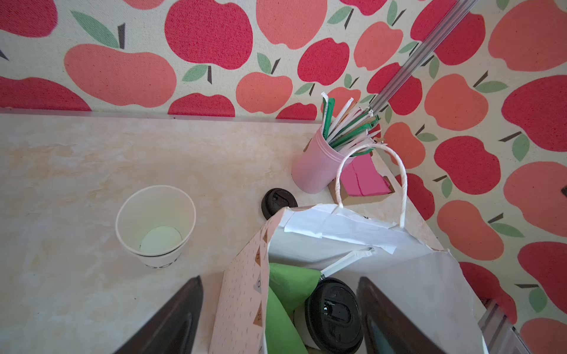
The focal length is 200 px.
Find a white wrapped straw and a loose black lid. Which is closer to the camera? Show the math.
White wrapped straw: pixel (346, 260), depth ≈ 27.3 cm
Loose black lid: pixel (277, 202), depth ≈ 46.2 cm
Compare the depths: 27.3 < 46.2
Answer: white wrapped straw
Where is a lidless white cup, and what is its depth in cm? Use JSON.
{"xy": [155, 223], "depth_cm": 32.9}
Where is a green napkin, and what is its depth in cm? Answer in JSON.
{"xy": [288, 285], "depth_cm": 26.6}
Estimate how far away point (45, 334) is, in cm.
24.7
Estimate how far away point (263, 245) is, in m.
0.179
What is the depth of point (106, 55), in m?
0.365
